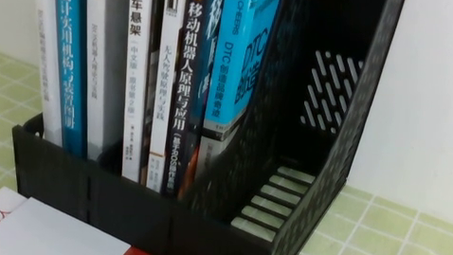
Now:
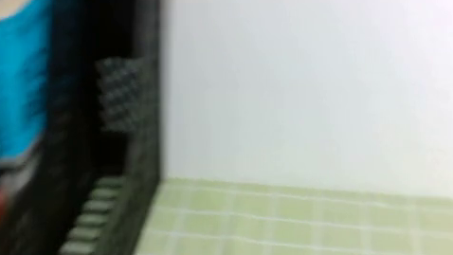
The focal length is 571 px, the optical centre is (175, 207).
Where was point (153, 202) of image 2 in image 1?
[328, 206]
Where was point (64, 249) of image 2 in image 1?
[235, 224]
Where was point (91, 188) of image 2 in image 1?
[271, 174]
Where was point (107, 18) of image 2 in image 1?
[343, 12]
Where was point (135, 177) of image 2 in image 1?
[326, 176]
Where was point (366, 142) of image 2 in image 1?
out of view
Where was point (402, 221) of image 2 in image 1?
out of view
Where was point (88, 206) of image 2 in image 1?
[263, 191]
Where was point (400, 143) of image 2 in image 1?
out of view
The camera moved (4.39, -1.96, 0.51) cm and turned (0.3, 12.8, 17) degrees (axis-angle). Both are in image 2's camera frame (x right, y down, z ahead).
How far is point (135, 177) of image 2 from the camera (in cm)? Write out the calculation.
In image 1: (326, 176)
Lens distortion: small
Without the rotation = (326, 176) rotated by (-0.3, -12.8, -17) degrees = (182, 157)
Shift in x = 182 - 135 = 47 px
Pixels from centre = 182 - 175 = 7 px
Depth = (focal length × move right - pixels from centre × move ahead) / shift = (571 × 4.39 - 7 × 0.51) / 47 = (2506.69 - 3.57) / 47 = 2503.12 / 47 = 53.3 cm
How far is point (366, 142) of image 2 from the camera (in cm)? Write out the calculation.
In image 1: out of view, so can't triangulate
Estimated depth ≈ 61.7 cm
